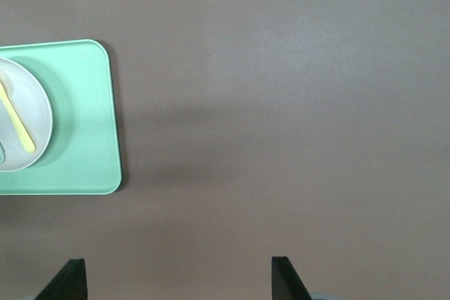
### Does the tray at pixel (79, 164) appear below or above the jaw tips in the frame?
above

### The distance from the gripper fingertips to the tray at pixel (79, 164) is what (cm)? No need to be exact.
about 45 centimeters

